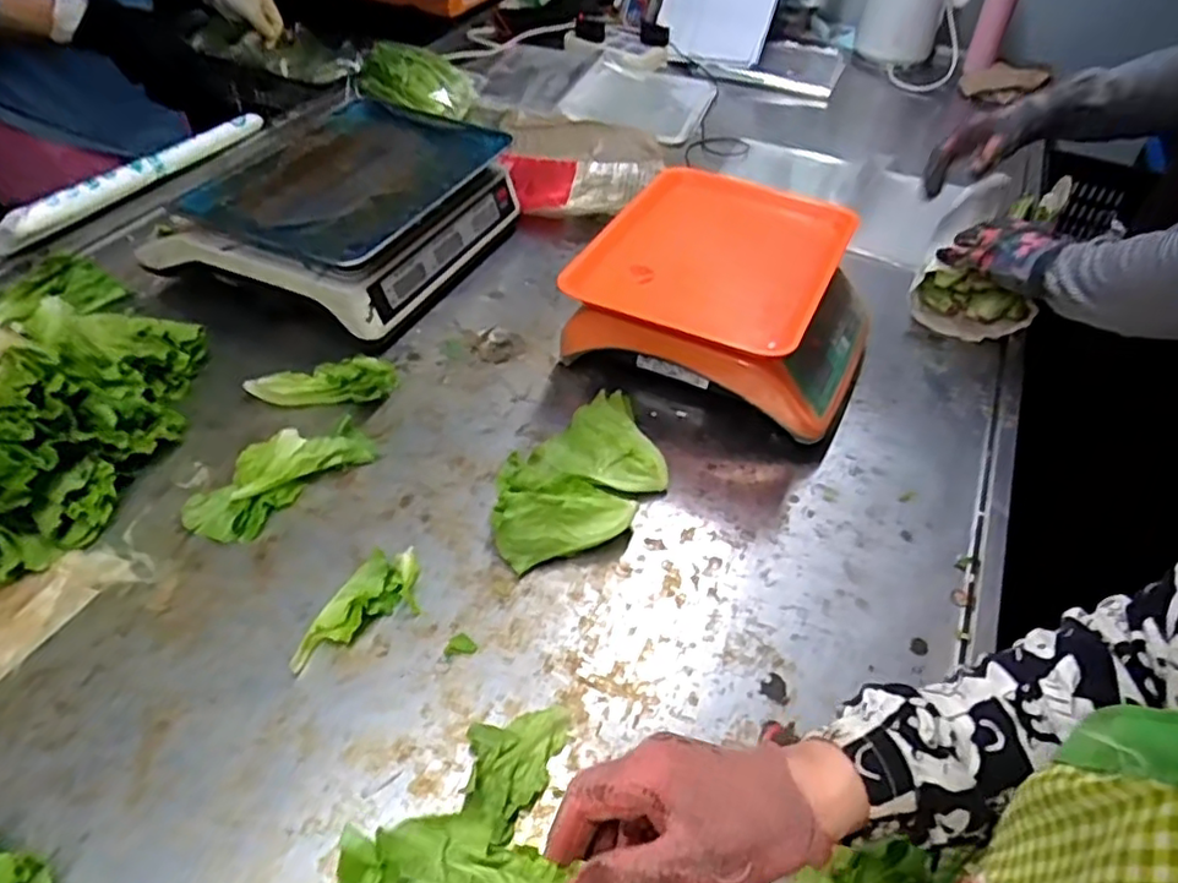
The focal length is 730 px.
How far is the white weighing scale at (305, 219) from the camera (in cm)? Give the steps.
Edge pixels: (160, 222), (517, 219)
Physical size ~ 43.1 cm
Size in the image = sqrt((517 - 160)**2 + (222 - 219)**2) = 357 px
Depth = focal length * physical size / size in the image = 730 * 43.1 / 357 = 88.1 cm
